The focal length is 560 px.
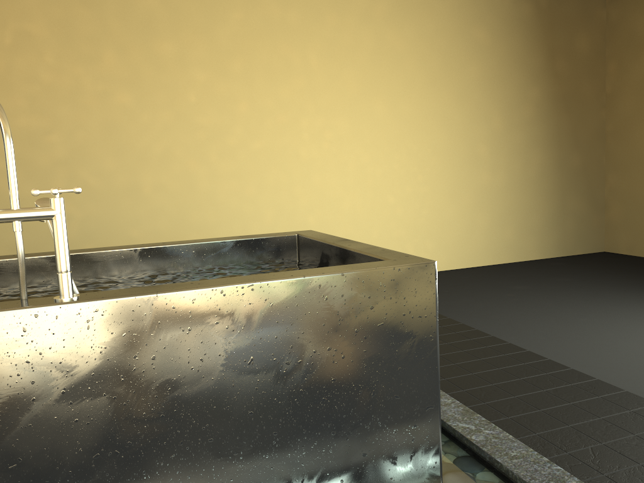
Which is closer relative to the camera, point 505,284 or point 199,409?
point 199,409

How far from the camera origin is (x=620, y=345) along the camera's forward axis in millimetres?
3016

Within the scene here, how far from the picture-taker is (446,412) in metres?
2.11

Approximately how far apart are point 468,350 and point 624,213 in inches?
148

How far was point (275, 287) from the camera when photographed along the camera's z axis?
1.36 metres

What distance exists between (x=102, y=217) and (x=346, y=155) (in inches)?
83.4

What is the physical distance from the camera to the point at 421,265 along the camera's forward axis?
4.90 ft

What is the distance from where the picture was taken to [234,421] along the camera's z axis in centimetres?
135

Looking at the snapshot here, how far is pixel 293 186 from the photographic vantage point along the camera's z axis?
15.9 feet

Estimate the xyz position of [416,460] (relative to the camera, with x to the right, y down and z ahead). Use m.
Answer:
(0.26, 0.63, 1.54)

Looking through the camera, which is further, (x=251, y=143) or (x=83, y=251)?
(x=251, y=143)

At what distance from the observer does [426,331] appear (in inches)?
59.7

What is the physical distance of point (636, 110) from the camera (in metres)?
5.60

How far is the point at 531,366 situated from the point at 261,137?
114 inches

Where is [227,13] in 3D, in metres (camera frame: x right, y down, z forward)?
(-0.77, -1.79, 4.54)

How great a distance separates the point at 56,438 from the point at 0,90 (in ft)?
11.9

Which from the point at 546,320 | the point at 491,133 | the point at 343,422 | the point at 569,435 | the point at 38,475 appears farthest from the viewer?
the point at 491,133

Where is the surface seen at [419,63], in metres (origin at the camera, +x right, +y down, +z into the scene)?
(0.90, -1.57, 5.16)

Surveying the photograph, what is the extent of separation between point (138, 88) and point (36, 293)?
2.80 metres

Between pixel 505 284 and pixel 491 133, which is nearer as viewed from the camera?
pixel 505 284

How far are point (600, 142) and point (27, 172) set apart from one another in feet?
18.1

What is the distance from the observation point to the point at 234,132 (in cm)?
464

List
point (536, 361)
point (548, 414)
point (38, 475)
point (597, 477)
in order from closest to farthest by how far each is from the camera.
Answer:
point (38, 475)
point (597, 477)
point (548, 414)
point (536, 361)
